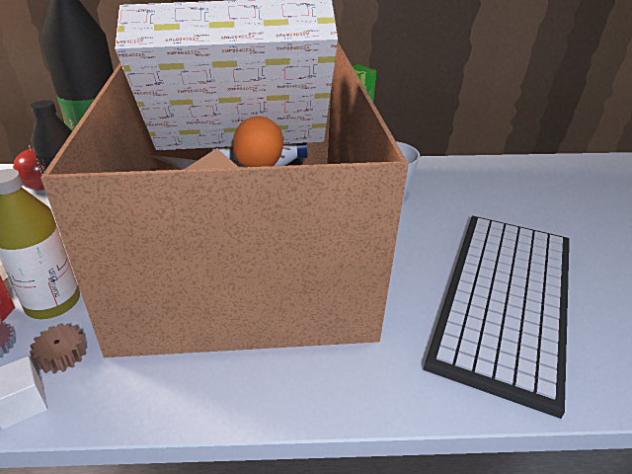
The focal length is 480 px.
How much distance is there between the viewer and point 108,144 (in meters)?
0.539

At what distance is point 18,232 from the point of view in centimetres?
47.7

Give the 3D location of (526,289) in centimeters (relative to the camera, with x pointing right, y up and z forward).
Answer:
(25.2, -6.3, 59.7)

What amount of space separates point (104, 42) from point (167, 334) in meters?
0.446

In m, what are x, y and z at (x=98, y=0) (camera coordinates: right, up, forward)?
(-0.401, 0.436, 0.867)

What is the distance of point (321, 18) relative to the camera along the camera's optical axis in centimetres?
46.4

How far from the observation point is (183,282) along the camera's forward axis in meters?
0.457

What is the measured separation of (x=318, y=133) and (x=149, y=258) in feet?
0.845

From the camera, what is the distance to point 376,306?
506 millimetres

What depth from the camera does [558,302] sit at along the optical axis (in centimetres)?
57.7

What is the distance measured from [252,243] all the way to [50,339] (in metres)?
0.253

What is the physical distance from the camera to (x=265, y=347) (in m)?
0.523

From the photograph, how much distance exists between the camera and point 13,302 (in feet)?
1.855

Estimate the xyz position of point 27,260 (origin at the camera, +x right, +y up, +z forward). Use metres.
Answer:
(-0.307, -0.025, 0.496)

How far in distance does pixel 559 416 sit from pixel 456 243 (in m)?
0.276

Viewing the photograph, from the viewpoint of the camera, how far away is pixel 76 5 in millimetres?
640
